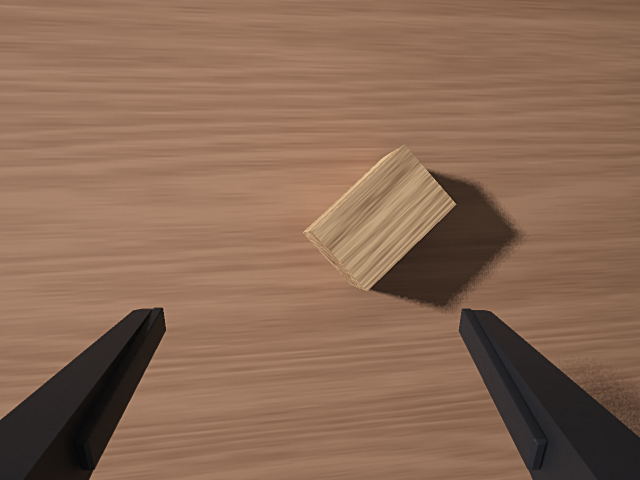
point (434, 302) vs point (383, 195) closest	Point (383, 195).
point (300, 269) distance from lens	8.9 inches.
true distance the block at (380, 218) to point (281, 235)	2.0 inches.
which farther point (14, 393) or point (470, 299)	Point (470, 299).
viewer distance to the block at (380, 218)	7.9 inches.
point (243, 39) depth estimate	8.7 inches.
